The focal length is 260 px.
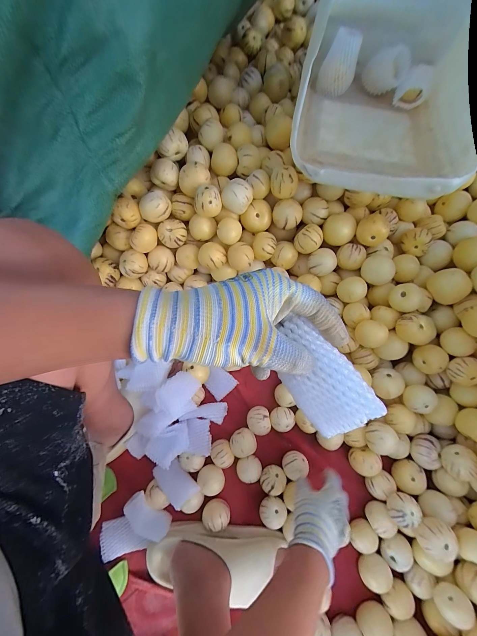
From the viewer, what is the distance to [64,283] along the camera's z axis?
181mm

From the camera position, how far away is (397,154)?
1.570 feet

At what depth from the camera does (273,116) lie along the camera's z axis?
1.840 ft

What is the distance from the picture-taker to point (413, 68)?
20.49 inches

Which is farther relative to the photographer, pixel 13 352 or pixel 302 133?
pixel 302 133

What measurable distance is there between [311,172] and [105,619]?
64.5 cm

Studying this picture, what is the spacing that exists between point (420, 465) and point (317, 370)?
0.50 metres

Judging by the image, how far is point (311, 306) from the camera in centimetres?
19.6

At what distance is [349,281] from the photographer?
0.52 m

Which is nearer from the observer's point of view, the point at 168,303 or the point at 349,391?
the point at 168,303

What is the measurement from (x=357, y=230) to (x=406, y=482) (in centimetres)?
51.3

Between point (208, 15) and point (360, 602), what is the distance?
3.447 ft

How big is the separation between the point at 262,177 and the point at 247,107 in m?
0.28

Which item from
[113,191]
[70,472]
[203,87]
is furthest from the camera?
[203,87]

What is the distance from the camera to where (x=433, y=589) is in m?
0.46

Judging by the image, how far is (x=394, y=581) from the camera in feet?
1.59

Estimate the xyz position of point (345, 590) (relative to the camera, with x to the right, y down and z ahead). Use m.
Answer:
(0.204, 0.520, 0.493)

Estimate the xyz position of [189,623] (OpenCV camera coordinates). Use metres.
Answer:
(-0.072, 0.449, 0.380)

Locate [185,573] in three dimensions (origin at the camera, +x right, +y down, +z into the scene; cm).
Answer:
(-9.1, 43.8, 44.3)

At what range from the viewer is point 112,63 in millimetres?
351

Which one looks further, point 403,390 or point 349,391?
point 403,390

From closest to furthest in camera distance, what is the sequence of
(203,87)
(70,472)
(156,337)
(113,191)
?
(156,337) < (70,472) < (113,191) < (203,87)

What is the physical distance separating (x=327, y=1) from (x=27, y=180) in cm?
58.1
